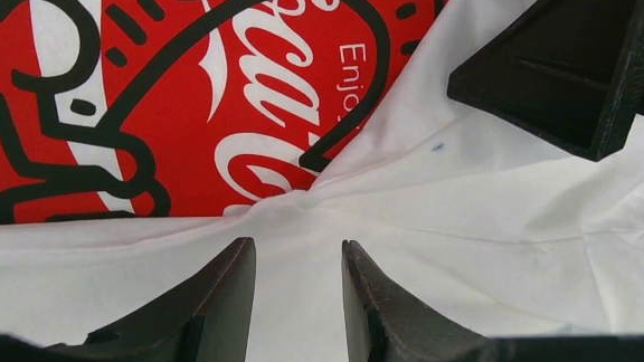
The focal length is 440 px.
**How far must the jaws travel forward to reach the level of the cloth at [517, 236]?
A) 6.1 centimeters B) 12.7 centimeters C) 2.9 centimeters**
A

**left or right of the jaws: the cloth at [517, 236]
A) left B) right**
B

